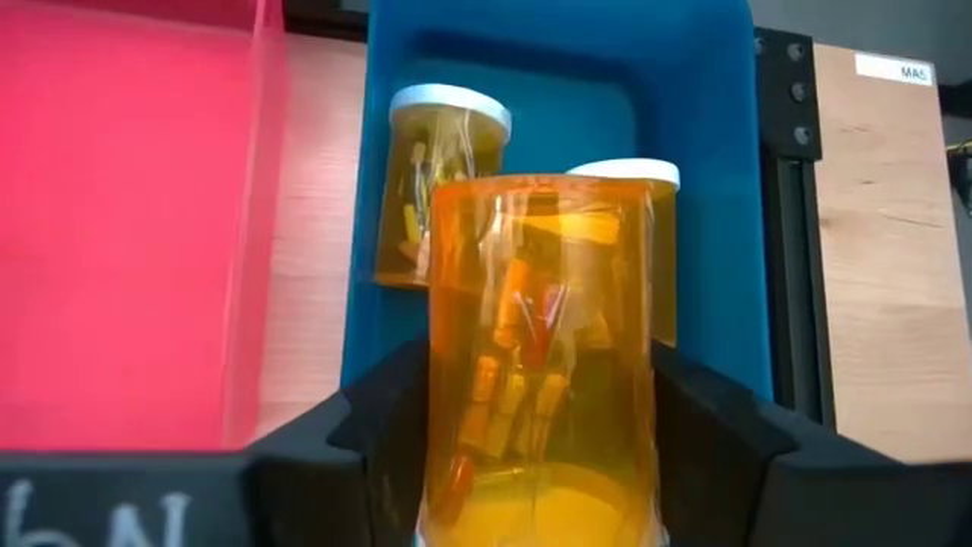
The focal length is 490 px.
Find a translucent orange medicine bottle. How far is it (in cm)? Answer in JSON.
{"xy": [541, 350], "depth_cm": 7.8}
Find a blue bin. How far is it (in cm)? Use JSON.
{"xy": [714, 228], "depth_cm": 17.4}
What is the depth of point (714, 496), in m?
0.071
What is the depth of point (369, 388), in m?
0.078
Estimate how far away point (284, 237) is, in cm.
18.8
